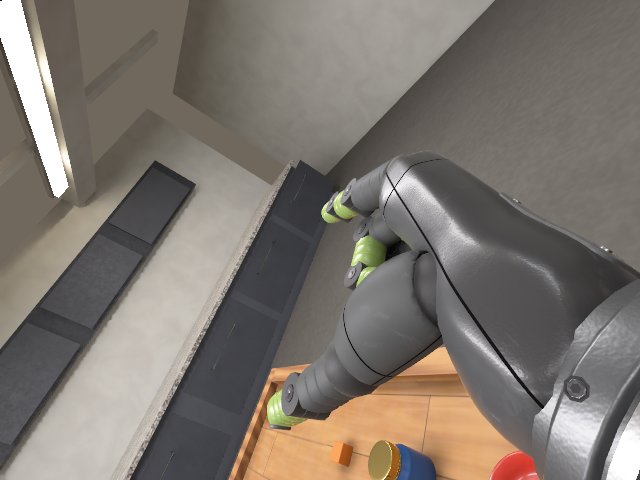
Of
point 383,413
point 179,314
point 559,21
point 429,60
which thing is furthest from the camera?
point 179,314

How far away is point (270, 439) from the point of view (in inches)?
43.53

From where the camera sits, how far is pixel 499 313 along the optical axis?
0.07 meters

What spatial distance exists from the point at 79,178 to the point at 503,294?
5.33 meters

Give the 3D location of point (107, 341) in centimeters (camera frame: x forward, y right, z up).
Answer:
(452.8, -274.9, -131.3)

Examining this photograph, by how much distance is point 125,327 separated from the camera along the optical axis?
4676mm

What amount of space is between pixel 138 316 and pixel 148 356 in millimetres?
556

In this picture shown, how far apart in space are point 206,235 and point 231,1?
3.41 metres

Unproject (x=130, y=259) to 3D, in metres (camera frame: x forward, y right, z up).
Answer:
(4.789, -2.592, -0.267)

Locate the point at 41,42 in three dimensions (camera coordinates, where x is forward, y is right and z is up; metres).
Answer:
(2.565, -2.041, 1.447)

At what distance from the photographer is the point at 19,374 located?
386.3 cm

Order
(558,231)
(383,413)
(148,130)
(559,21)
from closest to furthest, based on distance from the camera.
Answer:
1. (558,231)
2. (383,413)
3. (559,21)
4. (148,130)

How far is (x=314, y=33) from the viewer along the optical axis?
4.91 m

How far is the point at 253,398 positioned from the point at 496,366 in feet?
13.94

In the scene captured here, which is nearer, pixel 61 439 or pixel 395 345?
pixel 395 345

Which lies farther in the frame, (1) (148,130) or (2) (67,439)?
(1) (148,130)

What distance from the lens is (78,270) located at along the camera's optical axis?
4461mm

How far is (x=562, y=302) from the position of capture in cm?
6.6

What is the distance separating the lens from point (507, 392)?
0.227 feet

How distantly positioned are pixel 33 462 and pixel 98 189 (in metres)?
3.42

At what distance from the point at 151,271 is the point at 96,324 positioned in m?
0.98

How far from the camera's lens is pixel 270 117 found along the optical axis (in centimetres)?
641.9

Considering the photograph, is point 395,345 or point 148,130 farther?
point 148,130
